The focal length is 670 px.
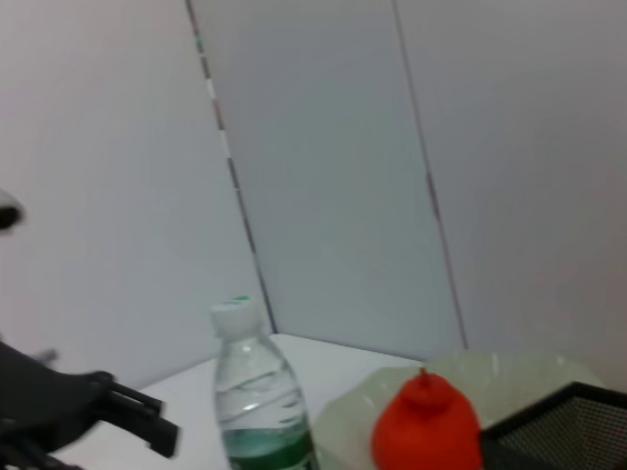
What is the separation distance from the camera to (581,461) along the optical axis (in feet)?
1.176

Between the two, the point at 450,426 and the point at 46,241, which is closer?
the point at 450,426

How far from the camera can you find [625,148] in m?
0.495

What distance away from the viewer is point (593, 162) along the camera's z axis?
51.8cm

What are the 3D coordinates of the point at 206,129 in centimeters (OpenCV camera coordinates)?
(-15.3, -15.1, 97.2)

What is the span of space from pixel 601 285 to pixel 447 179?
175 millimetres

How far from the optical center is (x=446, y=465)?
0.474 metres

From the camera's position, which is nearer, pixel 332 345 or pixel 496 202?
pixel 496 202

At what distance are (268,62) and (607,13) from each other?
0.451 metres

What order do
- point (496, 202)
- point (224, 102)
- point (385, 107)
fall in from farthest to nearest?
1. point (224, 102)
2. point (385, 107)
3. point (496, 202)

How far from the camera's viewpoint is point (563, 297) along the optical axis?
57.5 centimetres

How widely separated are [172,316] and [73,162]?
9.62 inches

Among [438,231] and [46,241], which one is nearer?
[438,231]

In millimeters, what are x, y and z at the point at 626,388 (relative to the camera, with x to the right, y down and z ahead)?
(256, 126, 550)

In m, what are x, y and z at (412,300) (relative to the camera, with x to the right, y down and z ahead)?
(0.110, 0.073, 0.741)

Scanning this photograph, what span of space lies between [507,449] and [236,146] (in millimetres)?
724

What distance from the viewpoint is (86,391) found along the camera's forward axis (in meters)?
0.443

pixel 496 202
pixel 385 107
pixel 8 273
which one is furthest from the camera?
pixel 8 273

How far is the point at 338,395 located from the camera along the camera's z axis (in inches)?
28.21

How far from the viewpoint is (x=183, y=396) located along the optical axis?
0.839 meters

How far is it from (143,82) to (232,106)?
0.121m

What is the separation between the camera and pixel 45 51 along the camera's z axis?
85.9 cm

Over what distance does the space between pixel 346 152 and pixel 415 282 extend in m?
0.167
